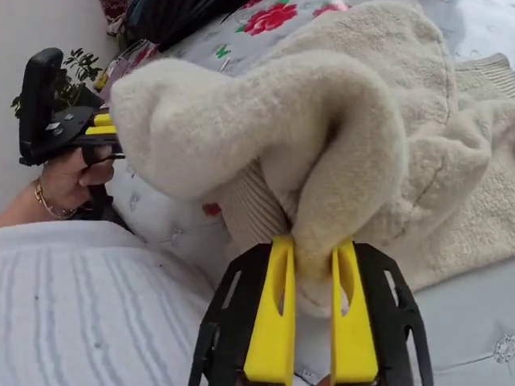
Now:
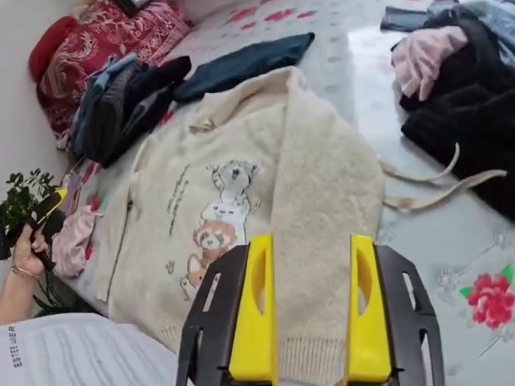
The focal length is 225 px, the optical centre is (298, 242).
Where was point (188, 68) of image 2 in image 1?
out of view
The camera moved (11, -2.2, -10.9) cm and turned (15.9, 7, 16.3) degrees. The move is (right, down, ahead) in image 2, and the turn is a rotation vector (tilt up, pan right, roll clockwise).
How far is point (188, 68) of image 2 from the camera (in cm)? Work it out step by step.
Same point in image 1: out of view, so can't triangulate
Depth by eye: about 62.3 cm
